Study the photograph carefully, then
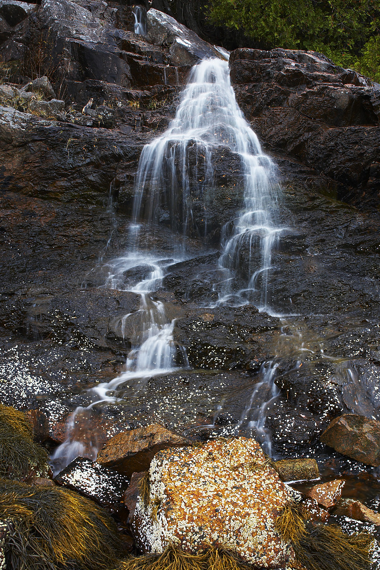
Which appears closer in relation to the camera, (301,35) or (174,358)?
(174,358)

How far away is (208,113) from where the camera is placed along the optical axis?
10684 millimetres

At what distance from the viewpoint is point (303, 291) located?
22.0 feet

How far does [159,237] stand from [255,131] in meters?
4.02

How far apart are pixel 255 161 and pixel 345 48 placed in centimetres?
941

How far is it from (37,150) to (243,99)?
570 cm

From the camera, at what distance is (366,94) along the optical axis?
9031 millimetres

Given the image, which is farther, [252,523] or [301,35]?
[301,35]

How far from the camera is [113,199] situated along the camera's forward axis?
869 cm

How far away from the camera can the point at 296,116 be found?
9.52 m

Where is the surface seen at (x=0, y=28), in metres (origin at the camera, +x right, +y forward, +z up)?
(-6.01, 12.90, 8.12)

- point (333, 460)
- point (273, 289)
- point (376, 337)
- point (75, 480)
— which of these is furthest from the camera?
point (273, 289)

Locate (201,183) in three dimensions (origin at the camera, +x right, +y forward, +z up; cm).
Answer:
(26, 863, 220)

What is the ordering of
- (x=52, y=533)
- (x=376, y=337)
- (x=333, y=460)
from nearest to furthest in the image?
(x=52, y=533) → (x=333, y=460) → (x=376, y=337)

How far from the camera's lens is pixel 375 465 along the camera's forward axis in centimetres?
383

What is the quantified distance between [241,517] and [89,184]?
24.1 feet

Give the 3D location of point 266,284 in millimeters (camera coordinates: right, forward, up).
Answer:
(1365, 7024, 7)

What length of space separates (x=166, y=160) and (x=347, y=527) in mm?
7648

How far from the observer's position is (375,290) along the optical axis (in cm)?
650

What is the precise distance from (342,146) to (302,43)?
8443 mm

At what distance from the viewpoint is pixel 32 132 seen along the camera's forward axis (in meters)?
8.29

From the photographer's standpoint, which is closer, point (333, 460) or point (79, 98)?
point (333, 460)

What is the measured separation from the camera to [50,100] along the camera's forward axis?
10.1 m
